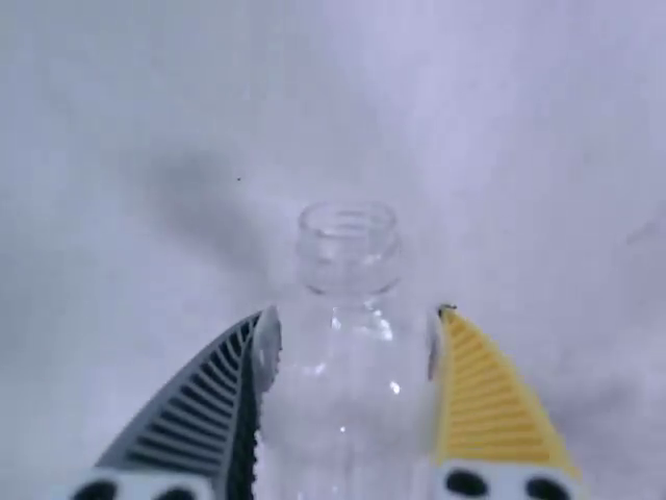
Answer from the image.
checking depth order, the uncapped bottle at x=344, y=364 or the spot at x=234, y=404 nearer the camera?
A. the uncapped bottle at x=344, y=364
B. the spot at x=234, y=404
B
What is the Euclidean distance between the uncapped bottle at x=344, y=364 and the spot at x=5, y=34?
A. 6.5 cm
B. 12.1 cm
B
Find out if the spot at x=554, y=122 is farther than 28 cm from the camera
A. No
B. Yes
A
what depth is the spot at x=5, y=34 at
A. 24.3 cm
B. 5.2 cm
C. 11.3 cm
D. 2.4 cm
C
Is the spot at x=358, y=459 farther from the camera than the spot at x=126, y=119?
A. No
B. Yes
B
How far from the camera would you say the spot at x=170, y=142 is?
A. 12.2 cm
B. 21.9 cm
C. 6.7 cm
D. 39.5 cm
A
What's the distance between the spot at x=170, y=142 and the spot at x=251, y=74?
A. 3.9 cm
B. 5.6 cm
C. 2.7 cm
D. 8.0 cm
C
